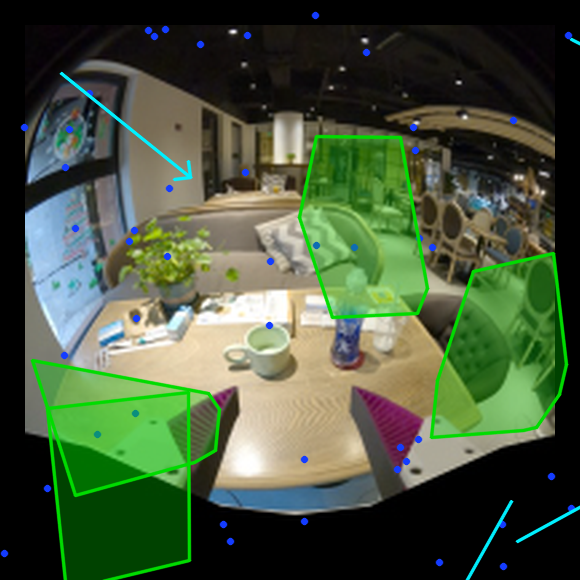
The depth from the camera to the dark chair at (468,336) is 78.9 centimetres.
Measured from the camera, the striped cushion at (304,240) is 142.7 centimetres away.
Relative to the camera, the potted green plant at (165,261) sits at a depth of 62.0 centimetres.
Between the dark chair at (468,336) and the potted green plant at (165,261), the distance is 119.6 centimetres.
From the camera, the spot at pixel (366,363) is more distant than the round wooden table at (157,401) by 11.6 centimetres.
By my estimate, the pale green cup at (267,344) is 56.8 centimetres from the camera.
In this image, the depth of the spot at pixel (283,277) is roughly 134.8 centimetres.
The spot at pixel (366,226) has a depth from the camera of 141.3 centimetres.
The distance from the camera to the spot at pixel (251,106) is 399.8 centimetres.
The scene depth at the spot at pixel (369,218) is 498.4 centimetres.
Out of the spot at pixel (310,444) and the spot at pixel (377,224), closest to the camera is the spot at pixel (310,444).
